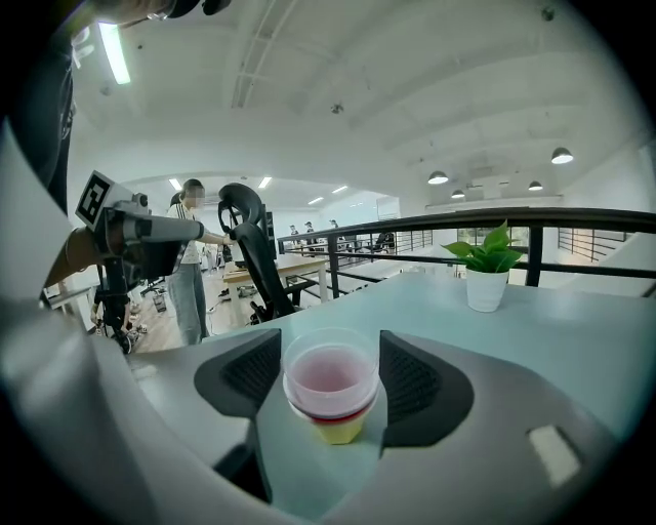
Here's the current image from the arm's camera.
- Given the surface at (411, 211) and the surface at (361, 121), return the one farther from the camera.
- the surface at (411, 211)
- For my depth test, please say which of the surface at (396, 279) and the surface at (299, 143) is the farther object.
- the surface at (299, 143)
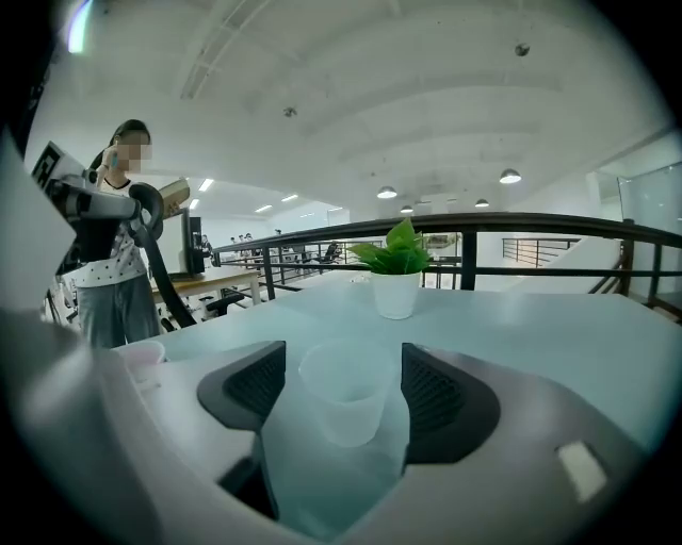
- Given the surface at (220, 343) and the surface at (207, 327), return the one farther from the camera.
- the surface at (207, 327)
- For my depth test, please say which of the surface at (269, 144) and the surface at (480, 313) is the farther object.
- the surface at (269, 144)
